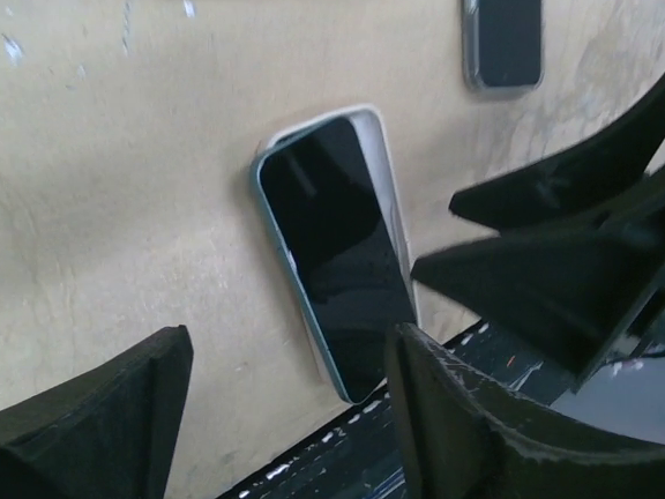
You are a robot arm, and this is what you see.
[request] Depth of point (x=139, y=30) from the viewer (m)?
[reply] 0.197 m.
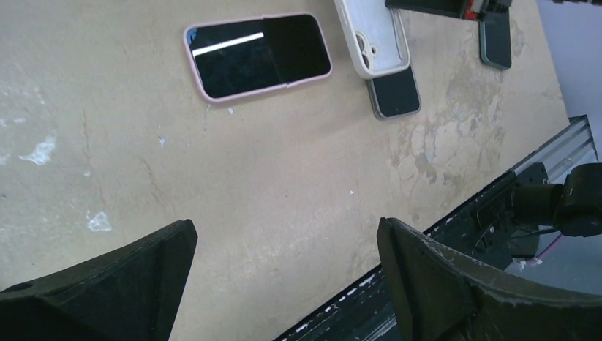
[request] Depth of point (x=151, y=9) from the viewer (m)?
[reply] 0.286 m.
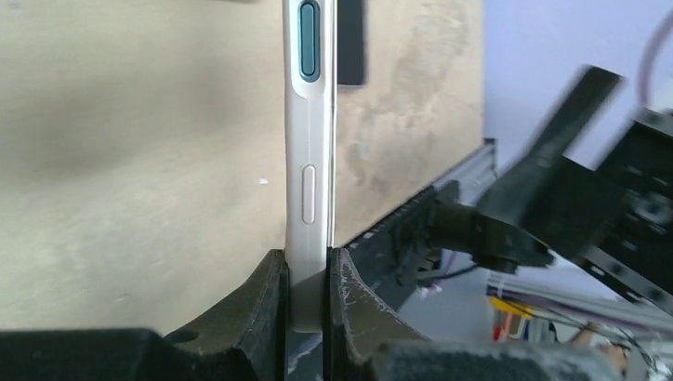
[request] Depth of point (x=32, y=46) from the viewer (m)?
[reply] 0.184 m.
